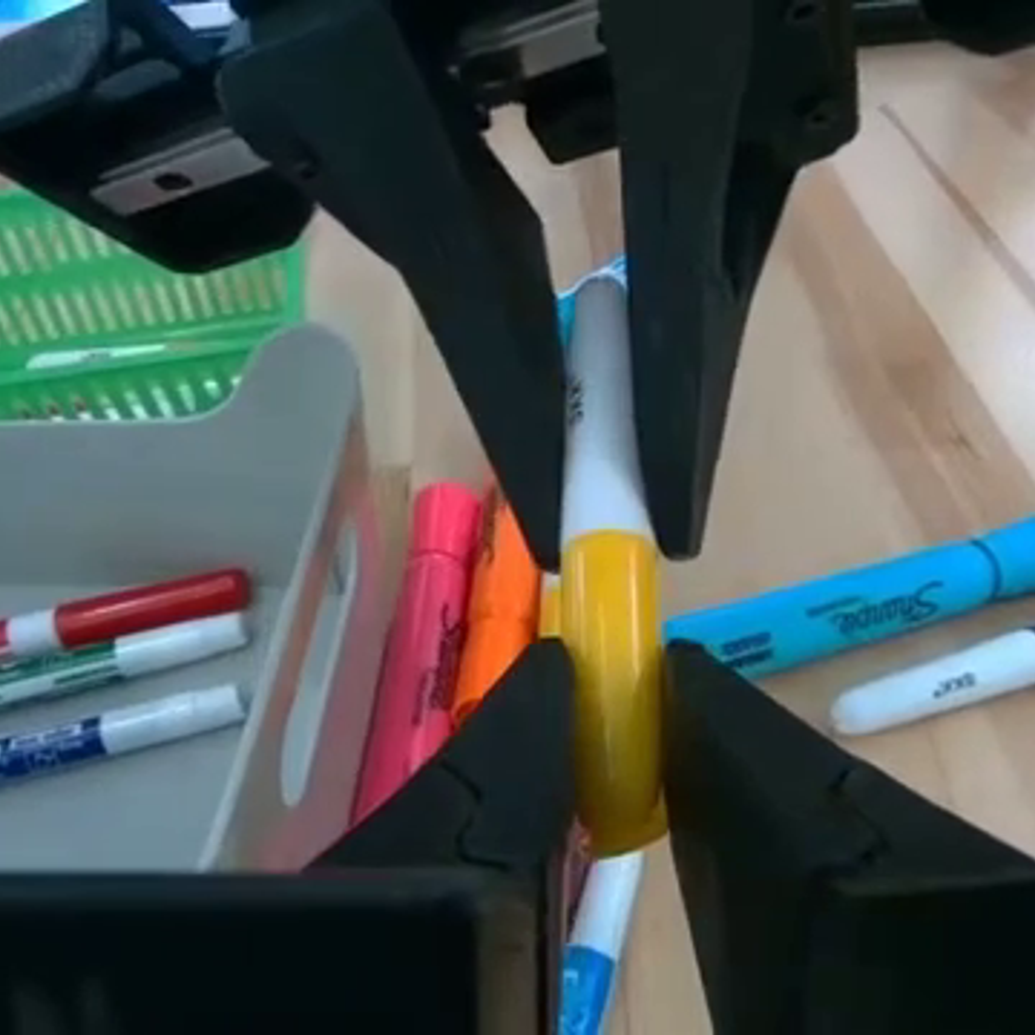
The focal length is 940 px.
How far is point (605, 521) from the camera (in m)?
0.114
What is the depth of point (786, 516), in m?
0.259
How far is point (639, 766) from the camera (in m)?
0.098
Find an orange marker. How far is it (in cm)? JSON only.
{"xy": [507, 579], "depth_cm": 22.9}
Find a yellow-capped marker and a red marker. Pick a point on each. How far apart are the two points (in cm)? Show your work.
Yellow-capped marker: at (608, 547), depth ≈ 11.1 cm
Red marker: at (90, 619), depth ≈ 23.1 cm
Offset across the image ≈ 12.1 cm
Depth offset = 23.1 - 11.1 = 12.0 cm
Straight-line distance = sqrt(offset across the image^2 + depth offset^2) = sqrt(12.1^2 + 12.0^2) = 17.0 cm
